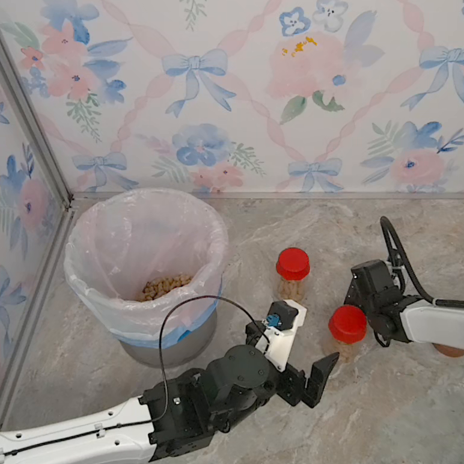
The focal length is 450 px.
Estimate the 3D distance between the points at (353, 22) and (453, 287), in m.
0.627
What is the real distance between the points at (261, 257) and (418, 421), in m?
0.494
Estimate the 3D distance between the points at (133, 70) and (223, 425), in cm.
77.5
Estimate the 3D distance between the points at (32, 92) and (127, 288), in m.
0.506
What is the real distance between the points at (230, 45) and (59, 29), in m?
0.348
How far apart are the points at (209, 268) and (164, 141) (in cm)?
51.7
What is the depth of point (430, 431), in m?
0.851
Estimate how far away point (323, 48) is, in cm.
95.2
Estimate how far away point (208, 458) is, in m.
0.817
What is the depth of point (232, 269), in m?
1.086
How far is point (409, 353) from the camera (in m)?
0.952
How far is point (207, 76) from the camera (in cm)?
100.5
